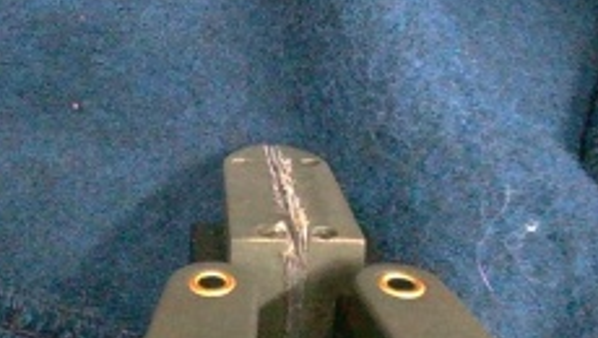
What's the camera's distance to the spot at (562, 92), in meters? 0.150m.
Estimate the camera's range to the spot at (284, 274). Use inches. 3.2in.
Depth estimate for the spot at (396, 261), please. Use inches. 4.3in.
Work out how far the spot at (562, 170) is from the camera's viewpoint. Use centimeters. 12.5cm.
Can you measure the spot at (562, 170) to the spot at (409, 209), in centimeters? 3.8cm.
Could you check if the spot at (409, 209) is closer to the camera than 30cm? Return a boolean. True
